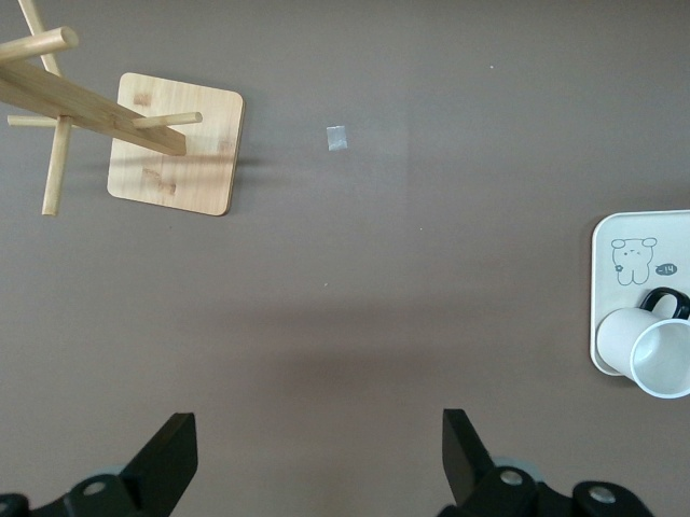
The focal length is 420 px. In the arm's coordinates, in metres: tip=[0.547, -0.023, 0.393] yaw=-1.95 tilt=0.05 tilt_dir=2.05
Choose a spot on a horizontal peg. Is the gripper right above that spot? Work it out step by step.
Horizontal peg: at (192, 117)
Going straight down, the gripper lands at: (350, 272)
Offset right in the picture ~ -0.138 m
Offset up in the picture ~ 0.170 m
Picture right, in the arm's axes = (cos(yaw), sin(yaw)) = (cos(-1.95), sin(-1.95)) = (-0.370, -0.929)
Picture up, in the arm's axes = (-sin(yaw), cos(yaw)) = (0.929, -0.370)
Move = offset right * picture right + offset up * picture up = -0.138 * (-0.370, -0.929) + 0.170 * (0.929, -0.370) = (0.209, 0.065) m
Goal = tip + move = (0.547, -0.023) + (0.209, 0.065) = (0.756, 0.042) m
Length of the move = sqrt(0.209**2 + 0.065**2) = 0.219 m
Lined up (within 0.02 m)? 0.219 >= 0.02, so no
